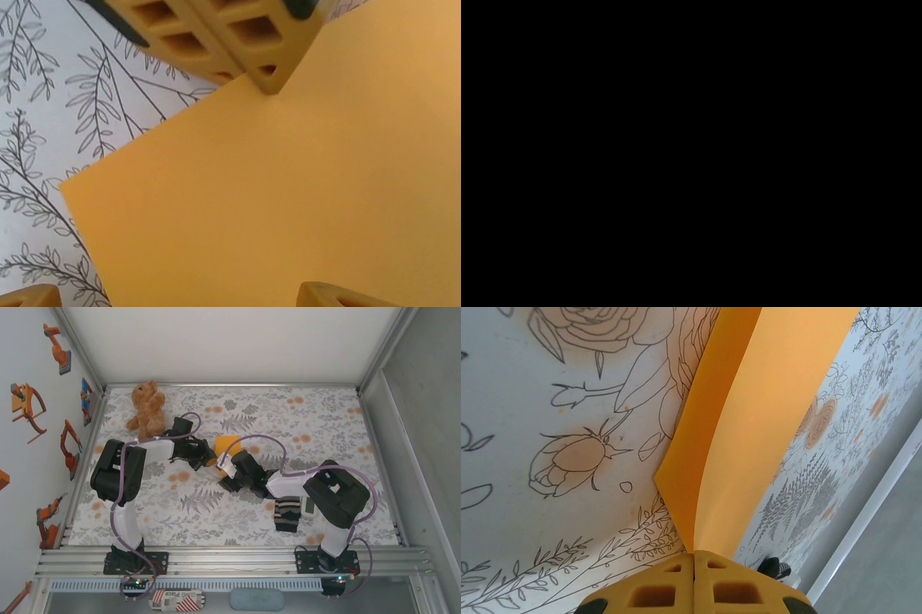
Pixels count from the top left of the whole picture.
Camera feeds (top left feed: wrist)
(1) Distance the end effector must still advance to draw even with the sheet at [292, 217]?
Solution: Still 34 mm.
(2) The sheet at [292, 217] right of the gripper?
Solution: Yep.
